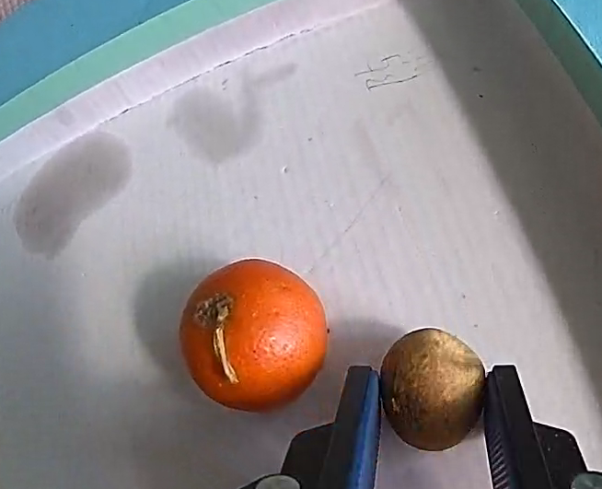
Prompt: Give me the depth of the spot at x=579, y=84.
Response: I'd estimate 13.5 centimeters.

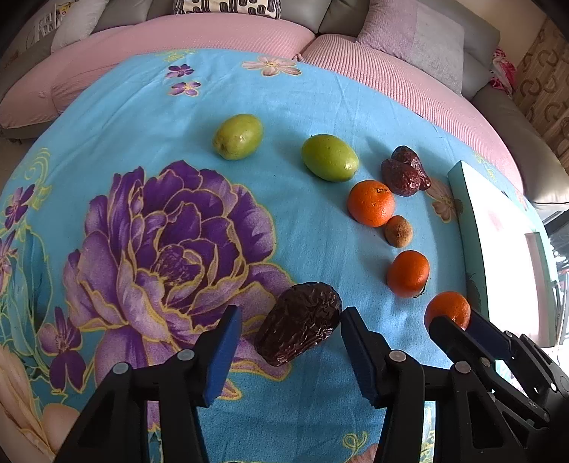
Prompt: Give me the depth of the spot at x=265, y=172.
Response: I'd estimate 18.8 centimeters.

